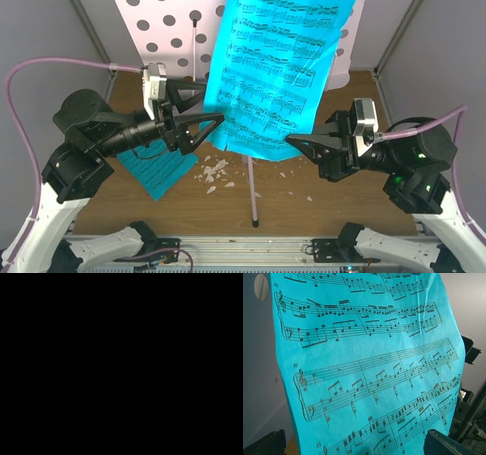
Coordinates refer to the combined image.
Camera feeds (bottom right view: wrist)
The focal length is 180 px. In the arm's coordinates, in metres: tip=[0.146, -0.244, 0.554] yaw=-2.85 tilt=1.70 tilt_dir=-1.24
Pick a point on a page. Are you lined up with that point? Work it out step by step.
Page: pixel (366, 371)
Spot straight below the gripper: (352, 443)
Error right in the image ≈ -0.001 m
Error up in the image ≈ 0.028 m
Image right, in the arm's axes = (cos(yaw), sin(yaw)) = (cos(-2.85), sin(-2.85)) = (-0.958, -0.287)
Image up, in the arm's axes = (-sin(yaw), cos(yaw)) = (0.287, -0.958)
Move = error right × image right + error up × image up = -0.001 × (-0.958, -0.287) + 0.028 × (0.287, -0.958) = (0.009, -0.027) m
Goal = tip + move = (0.146, -0.244) + (0.009, -0.027) = (0.155, -0.271) m
Distance to move = √(0.009² + (-0.027)²) = 0.028 m
Lined up (within 0.02 m)? 0.028 ≥ 0.02, so no
